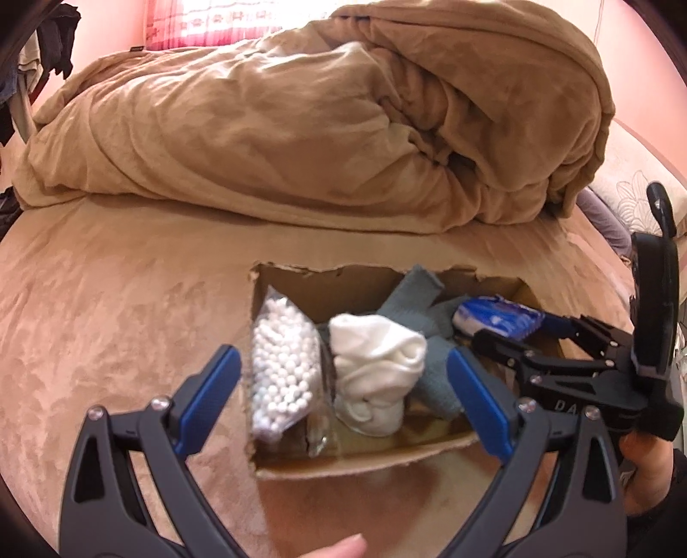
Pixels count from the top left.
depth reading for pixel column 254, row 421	10.3 centimetres.
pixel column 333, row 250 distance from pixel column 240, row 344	14.3 centimetres.
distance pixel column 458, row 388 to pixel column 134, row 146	40.4 centimetres.
